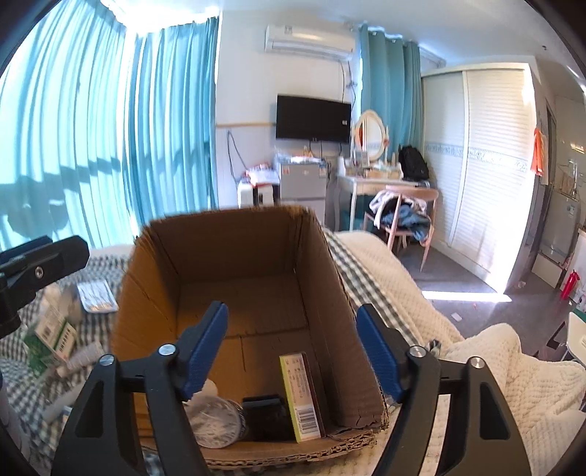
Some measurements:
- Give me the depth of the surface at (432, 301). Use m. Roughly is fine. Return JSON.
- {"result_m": 1.4}
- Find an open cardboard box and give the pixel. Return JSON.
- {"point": [234, 256]}
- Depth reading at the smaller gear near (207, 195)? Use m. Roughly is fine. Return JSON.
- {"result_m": null}
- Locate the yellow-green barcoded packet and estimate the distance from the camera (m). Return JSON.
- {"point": [300, 395], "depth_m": 0.2}
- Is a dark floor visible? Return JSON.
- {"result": true}
